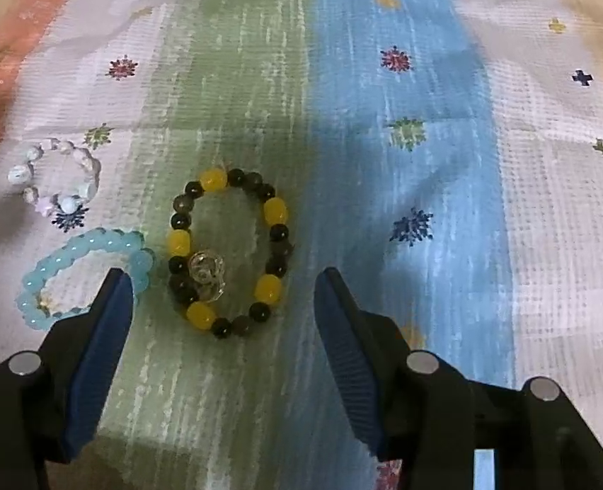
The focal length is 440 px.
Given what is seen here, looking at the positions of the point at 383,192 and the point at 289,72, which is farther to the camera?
the point at 289,72

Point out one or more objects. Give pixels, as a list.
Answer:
- yellow-and-dark bracelet [230, 258]
- pale blue bracelet [85, 276]

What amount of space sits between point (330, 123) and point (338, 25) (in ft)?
0.288

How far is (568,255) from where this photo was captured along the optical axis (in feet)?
0.681

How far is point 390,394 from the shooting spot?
80 mm

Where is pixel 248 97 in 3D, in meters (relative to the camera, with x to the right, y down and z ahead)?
(-0.031, -0.091, 0.256)

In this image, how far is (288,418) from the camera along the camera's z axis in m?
0.187

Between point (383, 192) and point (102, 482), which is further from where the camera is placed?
point (383, 192)

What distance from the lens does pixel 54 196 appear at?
0.762ft

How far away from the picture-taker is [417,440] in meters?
0.068

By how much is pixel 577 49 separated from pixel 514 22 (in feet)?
0.185

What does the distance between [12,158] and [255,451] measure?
23.9 cm

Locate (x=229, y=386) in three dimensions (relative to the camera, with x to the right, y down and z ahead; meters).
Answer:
(-0.031, 0.067, 0.194)

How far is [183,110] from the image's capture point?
25.5cm

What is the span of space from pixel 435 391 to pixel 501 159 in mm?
192

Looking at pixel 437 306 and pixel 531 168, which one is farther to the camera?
pixel 531 168

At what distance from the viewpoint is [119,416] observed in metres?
0.186

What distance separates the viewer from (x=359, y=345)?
91 mm
